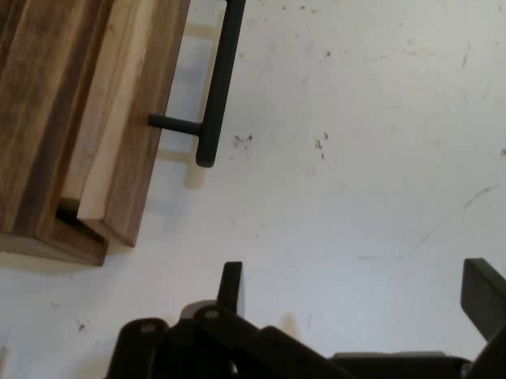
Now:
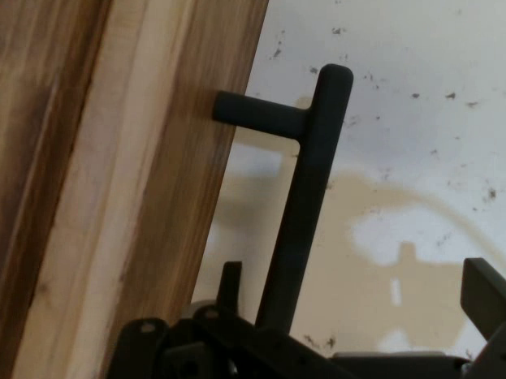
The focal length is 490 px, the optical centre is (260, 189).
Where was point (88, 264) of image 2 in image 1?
[134, 13]
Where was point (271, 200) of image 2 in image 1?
[208, 65]
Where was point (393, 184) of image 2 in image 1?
[277, 53]
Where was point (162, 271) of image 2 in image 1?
[159, 54]
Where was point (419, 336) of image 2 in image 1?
[298, 128]
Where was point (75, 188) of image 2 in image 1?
out of view
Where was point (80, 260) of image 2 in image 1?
[130, 12]
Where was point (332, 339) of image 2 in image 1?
[250, 136]
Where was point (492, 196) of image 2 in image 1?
[329, 55]
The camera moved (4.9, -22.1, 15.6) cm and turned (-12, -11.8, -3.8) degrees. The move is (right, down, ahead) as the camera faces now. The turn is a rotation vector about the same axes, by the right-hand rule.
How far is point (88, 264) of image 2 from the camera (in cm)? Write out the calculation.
Match in image 1: (134, 13)
Lens distortion: small
With the camera's turn undone = (134, 13) rotated by (12, 11.8, 3.8) degrees = (247, -112)
Parallax in y = -112 − 264 = -376 px
Pixels from centre = -112 − 189 = -301 px
Depth = (focal length × move down − pixels from centre × move ahead) / parallax = (490 × (-22.1) − (-301) × 15.6) / (-376) = (-10829 − (-4695.6)) / (-376) = -6133.4 / (-376) = 16.3 cm
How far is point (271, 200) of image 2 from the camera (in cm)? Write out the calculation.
Match in image 1: (208, 65)
Lens distortion: small
With the camera's turn undone = (208, 65) rotated by (12, 11.8, 3.8) degrees = (322, -53)
Parallax in y = -53 − 200 = -253 px
Pixels from centre = -53 − 189 = -242 px
Depth = (focal length × move down − pixels from centre × move ahead) / parallax = (490 × (-22.1) − (-242) × 15.6) / (-253) = (-10829 − (-3775.2)) / (-253) = -7053.8 / (-253) = 27.9 cm
